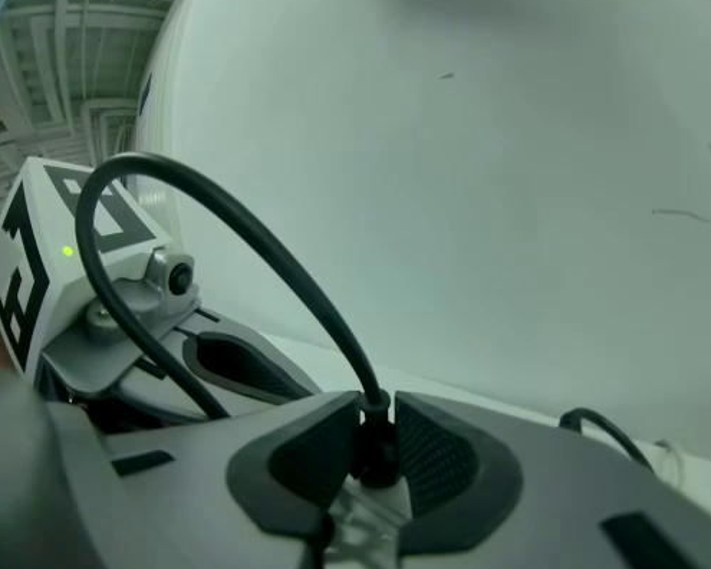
camera to the surface at (509, 447) distance pls
Round it. Don't use digits.
=> two inches
hey which is further back, the surface at (267, 365) or the surface at (503, 427)
=> the surface at (267, 365)
What depth does the camera see the surface at (306, 421) at? Round it. Don't use digits.
=> three inches
Does the surface at (322, 430) appear closer to the camera than the surface at (536, 434) in this picture?
=> no
From the surface at (503, 427), how far is the surface at (306, 421)? Round it. Don't use digits.
=> three inches
Give me the range from the camera to the surface at (463, 433). Round it. Don't use digits.
=> two inches
